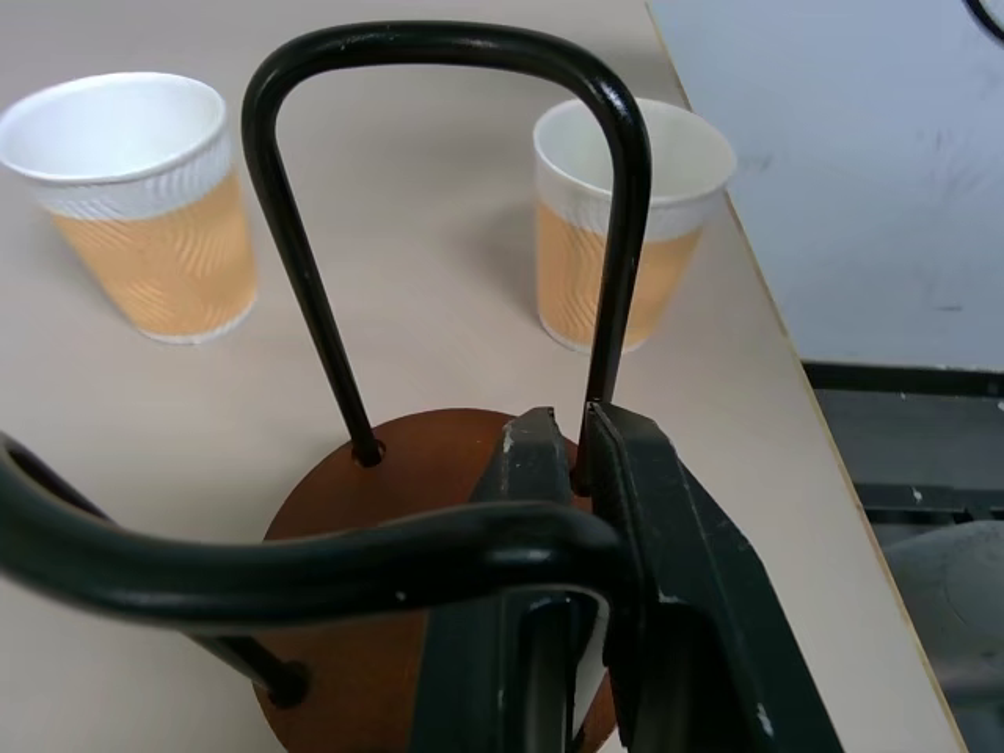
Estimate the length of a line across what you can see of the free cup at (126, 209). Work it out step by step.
Real span ≈ 9.7 cm
Opposite edges: (102, 76), (150, 334)
Span in the image = √((150 − 102)² + (334 − 76)²) = 262 px
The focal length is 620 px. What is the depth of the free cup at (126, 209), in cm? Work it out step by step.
Distance = focal length × real span ÷ span in the image = 620 × 9.7 ÷ 262 = 23.0 cm
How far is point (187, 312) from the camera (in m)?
0.25
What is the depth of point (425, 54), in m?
0.08
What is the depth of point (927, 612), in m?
0.35
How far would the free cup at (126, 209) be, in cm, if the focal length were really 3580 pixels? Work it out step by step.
Distance = focal length × real span ÷ span in the image = 3580 × 9.7 ÷ 262 = 132.5 cm
